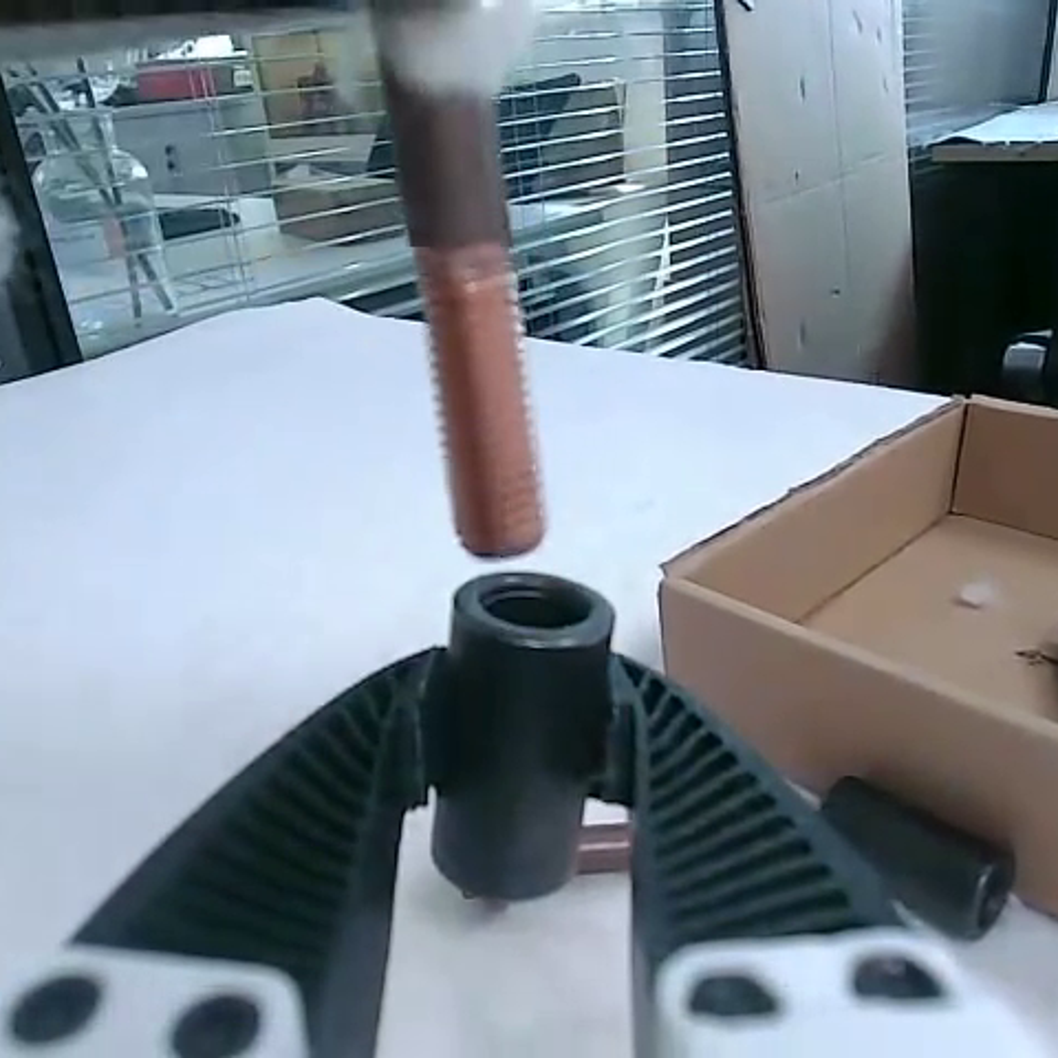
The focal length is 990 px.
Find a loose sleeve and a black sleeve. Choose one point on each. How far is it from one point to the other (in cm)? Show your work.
Loose sleeve: at (918, 856), depth ≈ 20.4 cm
Black sleeve: at (519, 717), depth ≈ 11.7 cm
Offset in the image plane ≈ 9.0 cm
Depth offset = 20.4 - 11.7 = 8.7 cm
Straight-line distance = √(offset in the image plane² + depth offset²) = √(9.0² + 8.7²) = 12.5 cm
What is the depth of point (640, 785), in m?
0.10
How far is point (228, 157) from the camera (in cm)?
101.0
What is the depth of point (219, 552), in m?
0.41
